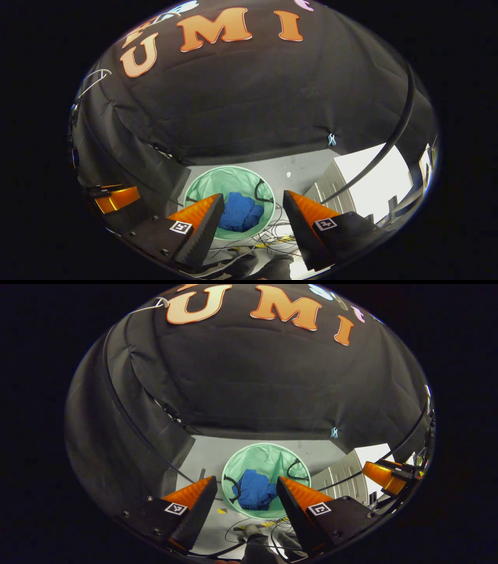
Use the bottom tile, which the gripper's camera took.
Comparing how far the floor at <205, 450> and the hamper at <265, 453> are from the camera, the nearer is the hamper.
Of the blue clothes at <255, 491> and the spot at pixel <198, 429>, the one sitting further away is the spot at pixel <198, 429>.
The vector from the hamper at <265, 453> to the spot at pixel <342, 425> has a length of 95.3 centimeters.
The depth of the spot at pixel <212, 363> is 56.7 centimeters.
The spot at pixel <337, 435> appears at a camera distance of 107.9 centimeters.
From where the picture was taken, the spot at pixel <342, 425> is about 99.7 centimeters away.
The distance between the lens and the spot at pixel <252, 507> is 54.2 centimeters.
A string stretched from the blue clothes at <255, 491> to the spot at pixel <252, 507> would measure 12.1 centimeters.
